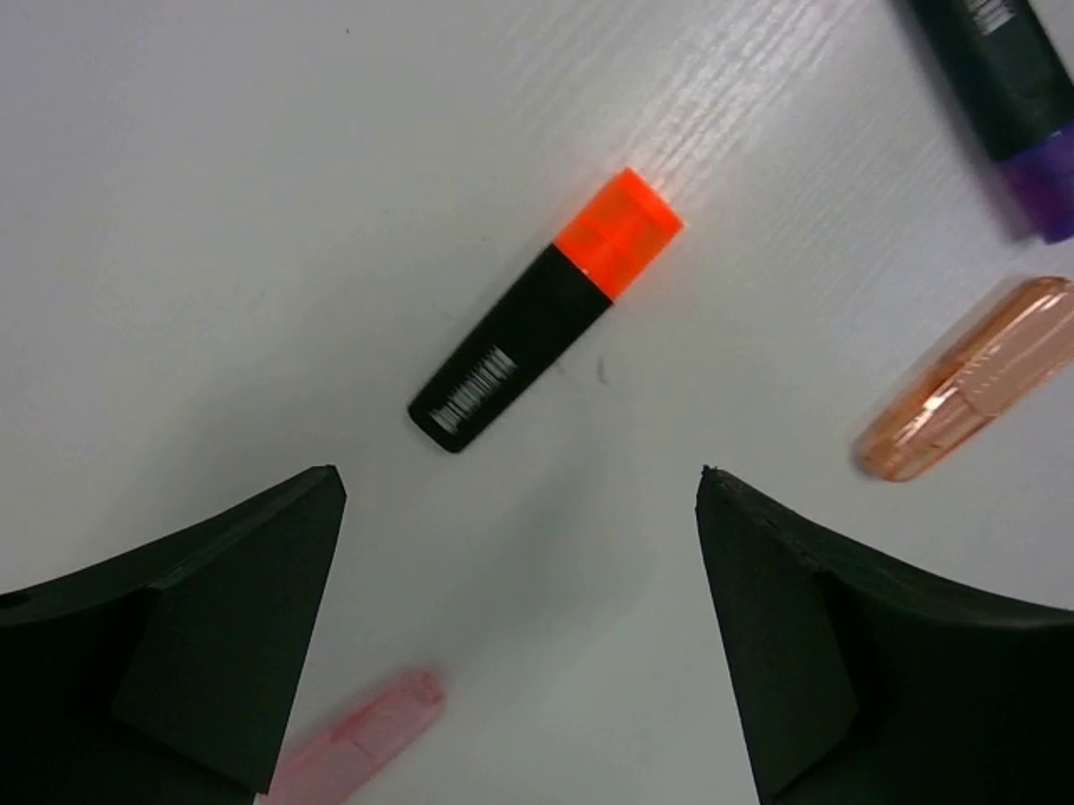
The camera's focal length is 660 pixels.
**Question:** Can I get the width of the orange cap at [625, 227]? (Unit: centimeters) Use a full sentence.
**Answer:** The orange cap at [625, 227] is roughly 3.2 cm across.

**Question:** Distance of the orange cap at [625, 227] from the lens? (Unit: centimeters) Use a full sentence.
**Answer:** The orange cap at [625, 227] is at a depth of 19.9 cm.

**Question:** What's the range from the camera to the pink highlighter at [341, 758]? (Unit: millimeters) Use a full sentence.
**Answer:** Seen from the camera, the pink highlighter at [341, 758] lies at a depth of 253 mm.

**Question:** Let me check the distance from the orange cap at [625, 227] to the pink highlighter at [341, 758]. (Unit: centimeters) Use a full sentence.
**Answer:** In the real scene, the orange cap at [625, 227] and the pink highlighter at [341, 758] are separated by 22.4 cm, point to point.

